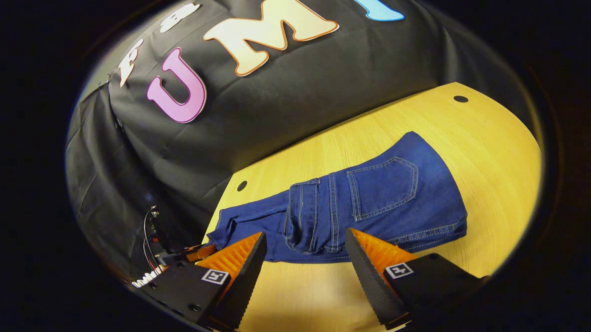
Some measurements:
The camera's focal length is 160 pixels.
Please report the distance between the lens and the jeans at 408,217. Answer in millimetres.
Roughly 176 millimetres from the viewpoint.

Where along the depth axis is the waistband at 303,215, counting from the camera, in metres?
0.280 metres or so.

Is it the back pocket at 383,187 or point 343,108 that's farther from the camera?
Point 343,108 is further away.

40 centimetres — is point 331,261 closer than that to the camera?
Yes.

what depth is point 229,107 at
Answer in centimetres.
Point 229,107 sits about 44.7 centimetres away.

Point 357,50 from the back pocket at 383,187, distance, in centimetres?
My estimate is 40.9 centimetres.

